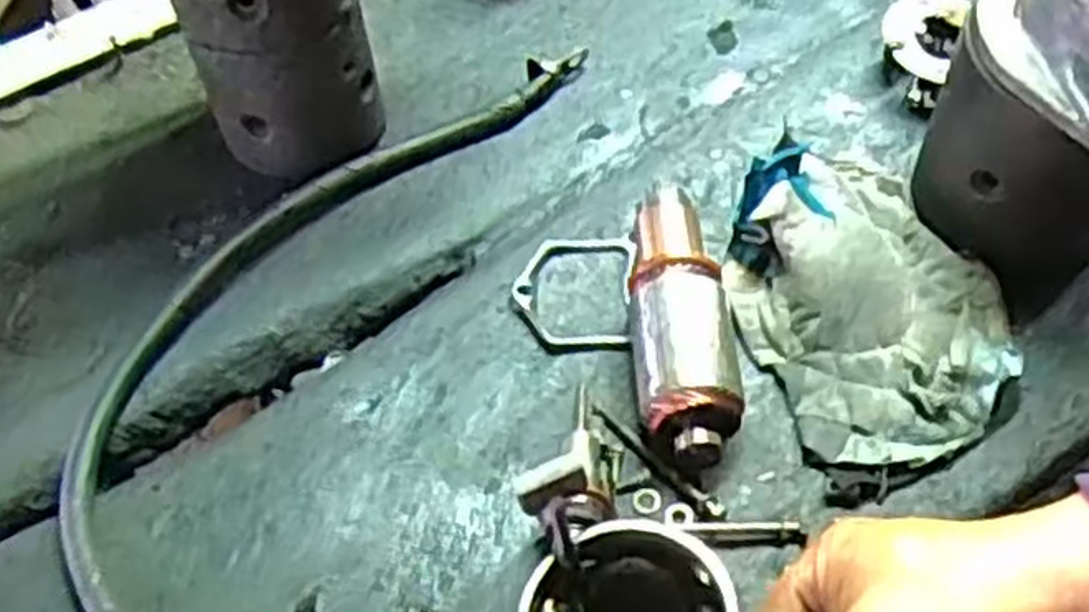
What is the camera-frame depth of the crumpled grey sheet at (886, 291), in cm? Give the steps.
Opposite edges: (869, 164), (869, 473)
Actual size across the view ~ 15.7 cm
Apparent size = 473 - 164 = 309 px
Focal length ~ 1110 px
Distance = focal length * actual size / apparent size = 1110 * 15.7 / 309 = 56.4 cm
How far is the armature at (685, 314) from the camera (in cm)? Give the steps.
Opposite edges: (665, 187), (698, 477)
Actual size across the view ~ 14.7 cm
Apparent size = sqrt((698 - 665)**2 + (477 - 187)**2) = 292 px
Distance = focal length * actual size / apparent size = 1110 * 14.7 / 292 = 55.9 cm
